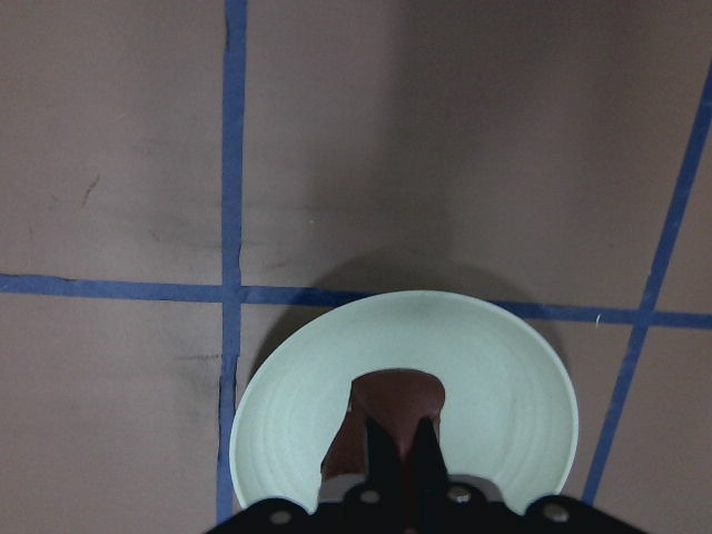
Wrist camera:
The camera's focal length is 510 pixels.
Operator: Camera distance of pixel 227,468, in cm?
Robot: ~32 cm
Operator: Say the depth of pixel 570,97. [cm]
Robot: ~26 cm
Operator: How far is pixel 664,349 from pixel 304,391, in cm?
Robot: ~22 cm
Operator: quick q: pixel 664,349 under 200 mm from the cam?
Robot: no
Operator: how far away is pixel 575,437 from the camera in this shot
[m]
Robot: ~0.30 m
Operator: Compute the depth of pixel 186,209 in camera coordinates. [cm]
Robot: ~26 cm
